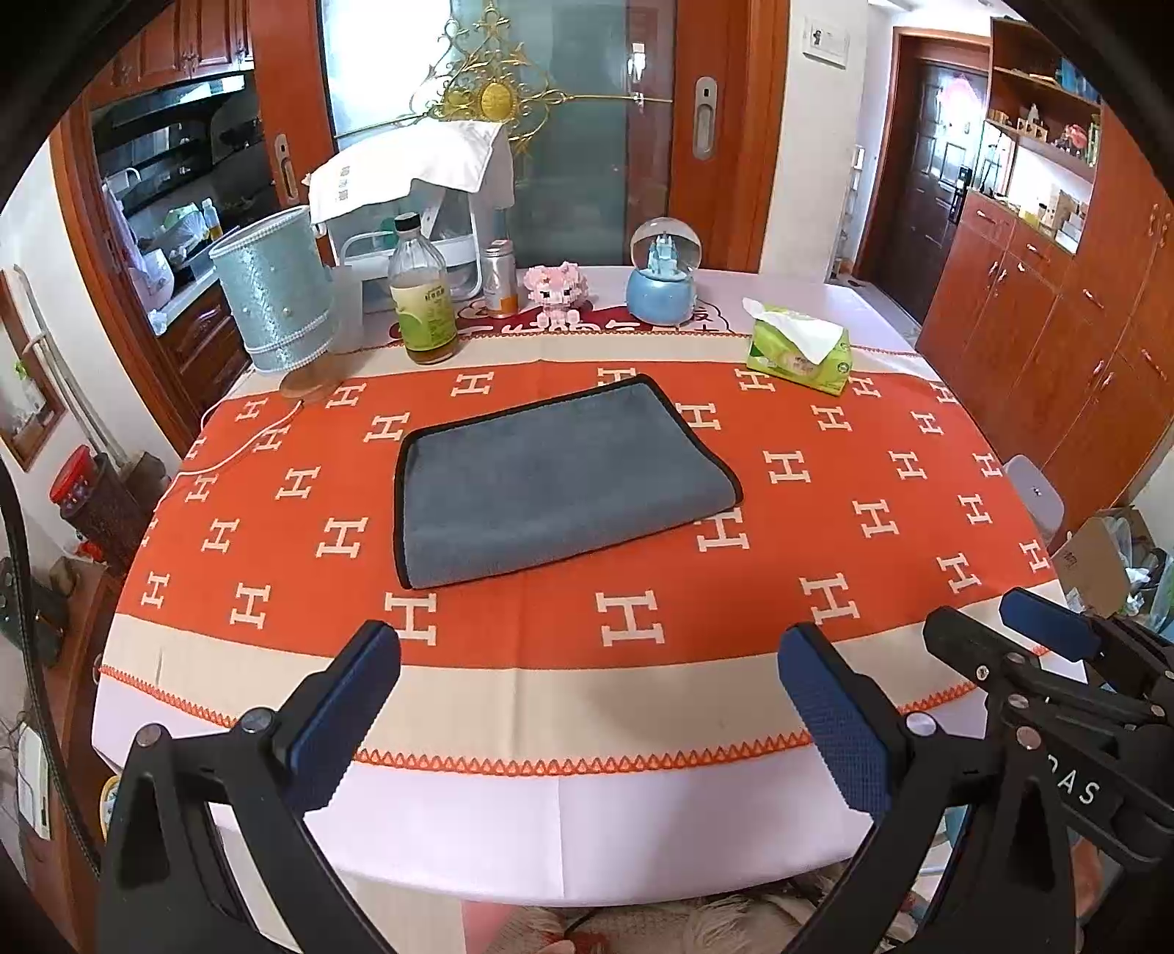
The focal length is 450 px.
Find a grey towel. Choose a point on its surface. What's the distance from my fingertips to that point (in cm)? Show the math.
Where the fingertips would meet: at (583, 615), depth ~ 13.1 cm
Grey towel: at (532, 485), depth ~ 40.6 cm
Ahead = object depth - fingertip depth = 40.6 - 13.1 = 27.5 cm
Right of the fingertips ~ -4.6 cm
Down from the fingertips ~ -4.5 cm
Distance = sqrt(ahead**2 + right**2 + down**2) = sqrt(27.5**2 + (-4.6)**2 + (-4.5)**2) = 28.2 cm
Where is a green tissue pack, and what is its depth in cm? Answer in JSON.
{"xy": [776, 356], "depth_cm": 50.6}
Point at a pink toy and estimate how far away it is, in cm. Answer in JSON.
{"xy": [556, 289], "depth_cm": 57.5}
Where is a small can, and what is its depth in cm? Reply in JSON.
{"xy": [499, 269], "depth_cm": 57.8}
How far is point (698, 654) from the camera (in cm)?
31.6
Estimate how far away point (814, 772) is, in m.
0.250
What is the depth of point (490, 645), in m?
0.322
